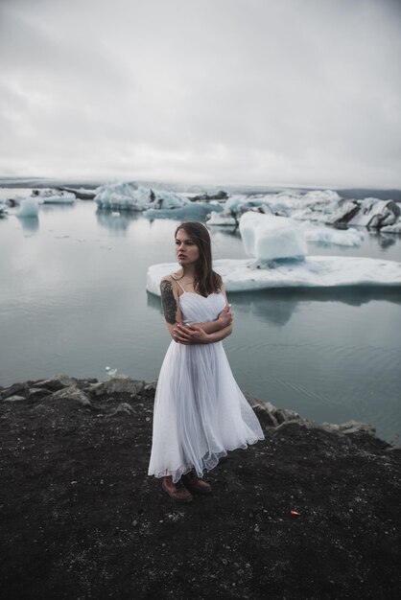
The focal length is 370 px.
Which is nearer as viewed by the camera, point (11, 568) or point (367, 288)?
point (11, 568)

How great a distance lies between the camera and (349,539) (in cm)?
214

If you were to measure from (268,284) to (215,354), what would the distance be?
7998 mm

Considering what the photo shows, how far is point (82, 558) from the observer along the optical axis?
1933mm

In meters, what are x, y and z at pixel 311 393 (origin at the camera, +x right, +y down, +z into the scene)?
(1.55, 1.31, 5.21)

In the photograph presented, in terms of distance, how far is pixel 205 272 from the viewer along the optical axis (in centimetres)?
219

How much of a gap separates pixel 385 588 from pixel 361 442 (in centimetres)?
183

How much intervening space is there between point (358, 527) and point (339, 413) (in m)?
2.63

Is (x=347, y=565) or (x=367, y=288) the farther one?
(x=367, y=288)

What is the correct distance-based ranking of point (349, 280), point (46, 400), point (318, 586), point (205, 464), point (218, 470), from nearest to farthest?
point (318, 586)
point (205, 464)
point (218, 470)
point (46, 400)
point (349, 280)

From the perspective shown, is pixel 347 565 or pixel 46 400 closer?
pixel 347 565

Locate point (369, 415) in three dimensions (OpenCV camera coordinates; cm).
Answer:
(213, 146, 469)

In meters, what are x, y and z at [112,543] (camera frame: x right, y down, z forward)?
(-0.48, 1.33, 2.03)

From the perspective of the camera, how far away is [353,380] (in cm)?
560

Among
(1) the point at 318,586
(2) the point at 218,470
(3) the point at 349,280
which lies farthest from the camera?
(3) the point at 349,280

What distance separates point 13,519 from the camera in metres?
2.15

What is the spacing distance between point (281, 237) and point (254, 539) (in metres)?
10.1

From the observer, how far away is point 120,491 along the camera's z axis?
2451mm

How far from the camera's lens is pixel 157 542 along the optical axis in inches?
80.4

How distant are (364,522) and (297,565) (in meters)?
0.60

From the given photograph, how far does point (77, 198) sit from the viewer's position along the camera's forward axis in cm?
5931

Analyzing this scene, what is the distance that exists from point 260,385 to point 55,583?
391 centimetres

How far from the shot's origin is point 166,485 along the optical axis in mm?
2402
